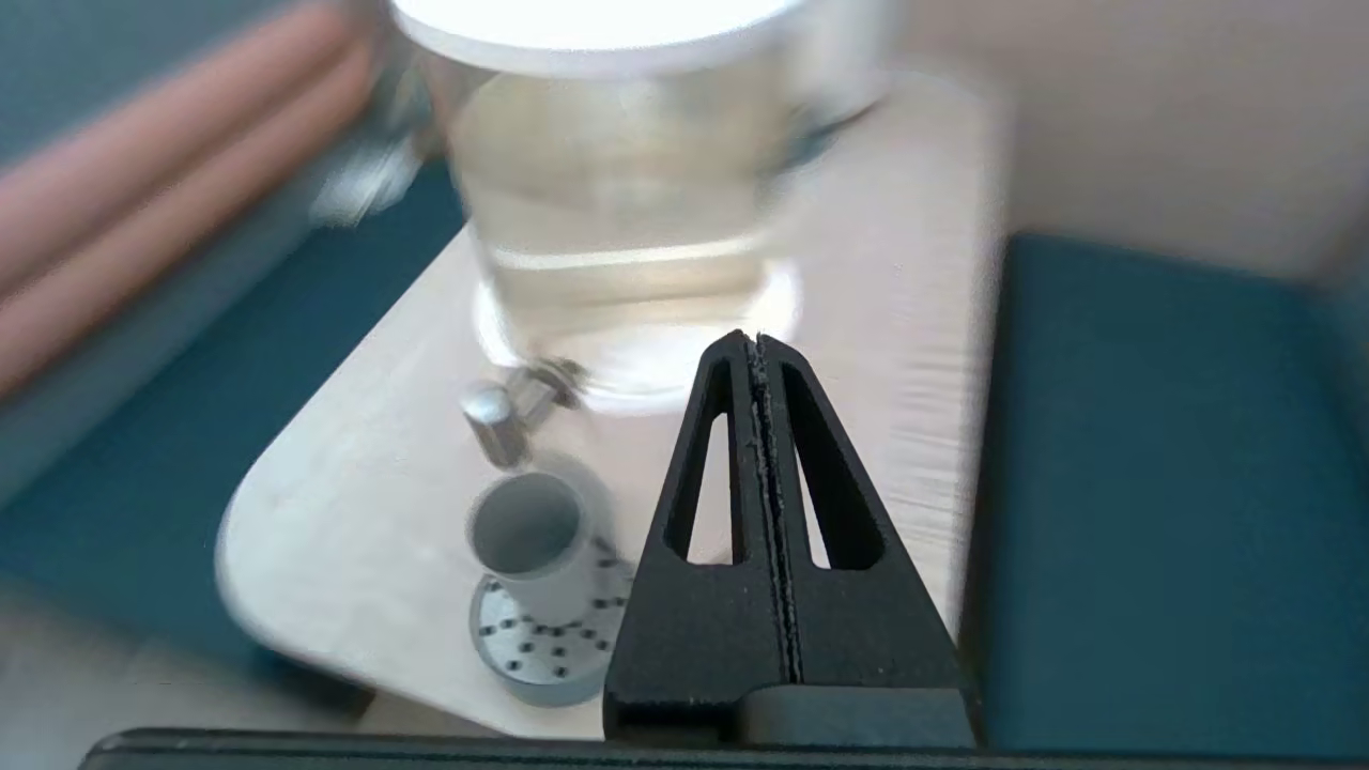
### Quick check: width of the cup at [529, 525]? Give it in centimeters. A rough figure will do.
7 centimeters.

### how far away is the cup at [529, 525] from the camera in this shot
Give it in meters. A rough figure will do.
0.46 meters.

